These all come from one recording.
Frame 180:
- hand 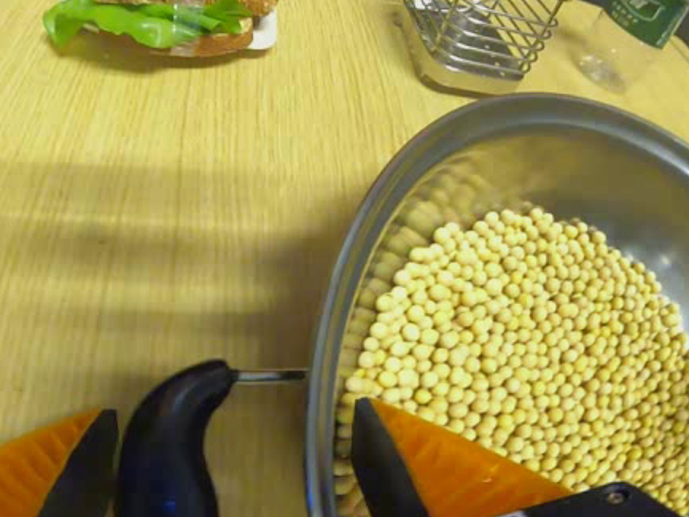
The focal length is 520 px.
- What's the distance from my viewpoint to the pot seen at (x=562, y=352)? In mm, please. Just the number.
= 208
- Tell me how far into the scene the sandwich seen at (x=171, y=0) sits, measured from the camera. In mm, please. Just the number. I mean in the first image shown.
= 212
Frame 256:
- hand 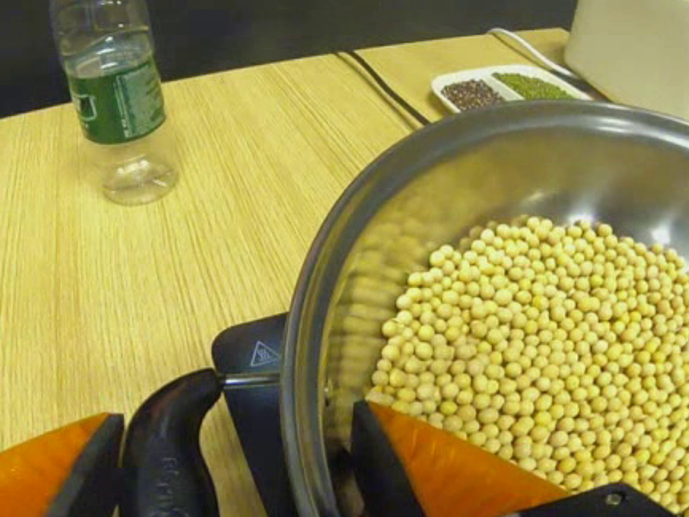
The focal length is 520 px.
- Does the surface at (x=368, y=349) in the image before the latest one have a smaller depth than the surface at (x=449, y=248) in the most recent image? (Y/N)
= Y
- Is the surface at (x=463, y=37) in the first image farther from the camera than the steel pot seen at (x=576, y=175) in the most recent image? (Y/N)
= Y
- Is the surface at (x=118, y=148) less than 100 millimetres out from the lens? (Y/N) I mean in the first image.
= N
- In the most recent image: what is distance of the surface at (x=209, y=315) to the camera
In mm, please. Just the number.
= 268
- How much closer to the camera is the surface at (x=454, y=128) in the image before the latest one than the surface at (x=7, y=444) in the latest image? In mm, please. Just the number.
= 38
